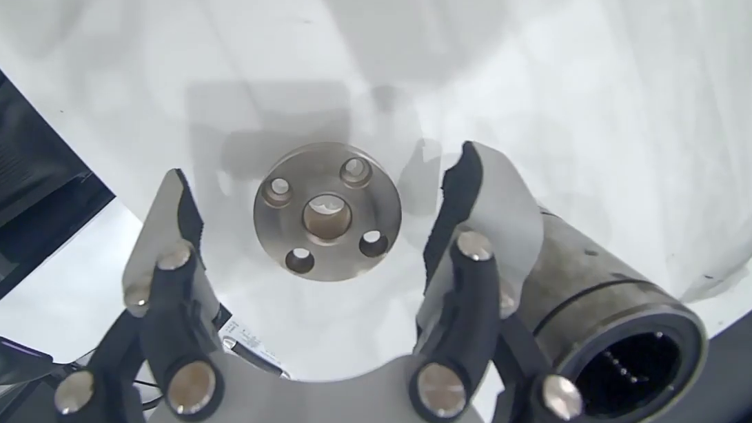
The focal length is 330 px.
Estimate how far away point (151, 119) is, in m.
0.137
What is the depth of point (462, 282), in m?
0.074
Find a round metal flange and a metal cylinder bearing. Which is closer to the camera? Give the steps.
Round metal flange: pixel (327, 213), depth: about 12.1 cm
Metal cylinder bearing: pixel (615, 324), depth: about 8.0 cm
Comparison: 8.0 < 12.1
Answer: metal cylinder bearing
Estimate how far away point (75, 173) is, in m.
0.467
